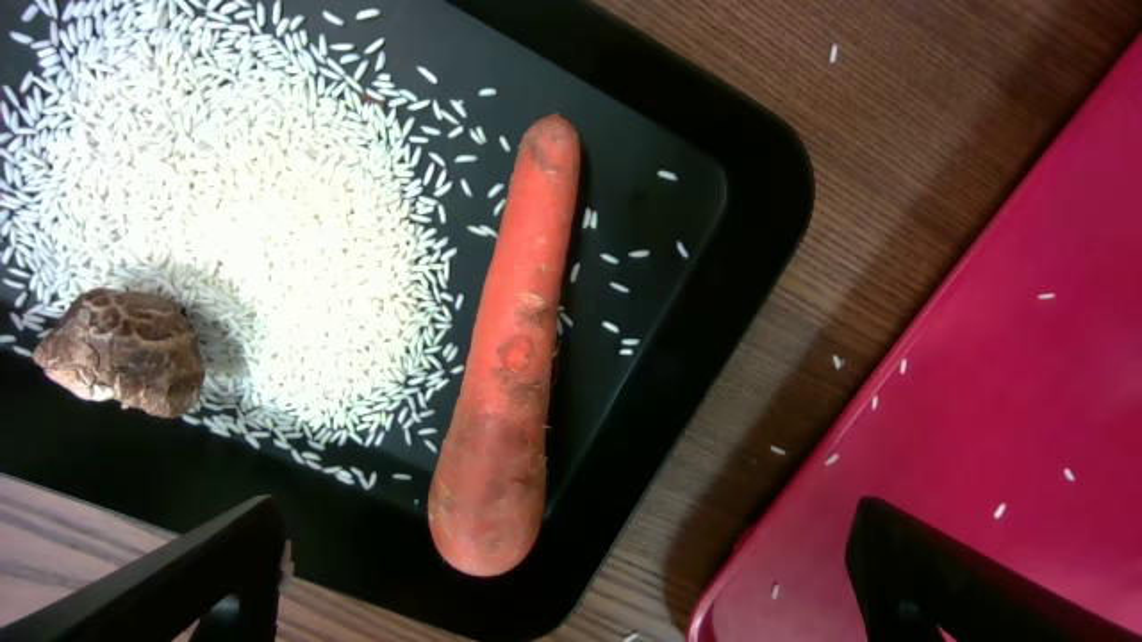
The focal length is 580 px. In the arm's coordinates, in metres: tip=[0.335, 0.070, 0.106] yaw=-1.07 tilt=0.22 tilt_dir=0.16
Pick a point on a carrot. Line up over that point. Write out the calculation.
Carrot: at (518, 339)
Where the gripper would land: (548, 358)
Gap right in the image ≈ -0.010 m
Gap up in the image ≈ 0.008 m
Image right, in the arm's axes = (cos(yaw), sin(yaw)) = (cos(-1.07), sin(-1.07)) = (0.480, -0.877)
Image up, in the arm's axes = (-sin(yaw), cos(yaw)) = (0.877, 0.480)
Move = gap right × image right + gap up × image up = -0.010 × (0.480, -0.877) + 0.008 × (0.877, 0.480) = (0.002, 0.013) m
Target = tip + move = (0.335, 0.070) + (0.002, 0.013) = (0.337, 0.083) m
Length of the move = √(0.002² + 0.013²) = 0.013 m
Lined up to begin with (within 0.02 m)? 0.013 < 0.02, so yes
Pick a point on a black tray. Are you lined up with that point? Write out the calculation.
Black tray: at (716, 161)
Where the gripper would land: (548, 358)
Gap right in the image ≈ 0.056 m
Gap up in the image ≈ 0.061 m
Image right, in the arm's axes = (cos(yaw), sin(yaw)) = (cos(-1.07), sin(-1.07)) = (0.480, -0.877)
Image up, in the arm's axes = (-sin(yaw), cos(yaw)) = (0.877, 0.480)
Move = gap right × image right + gap up × image up = 0.056 × (0.480, -0.877) + 0.061 × (0.877, 0.480) = (0.080, -0.020) m
Target = tip + move = (0.335, 0.070) + (0.080, -0.020) = (0.415, 0.050) m
Length of the move = √(0.080² + (-0.020)²) = 0.082 m
Lined up (within 0.02 m)? 0.082 ≥ 0.02, so no
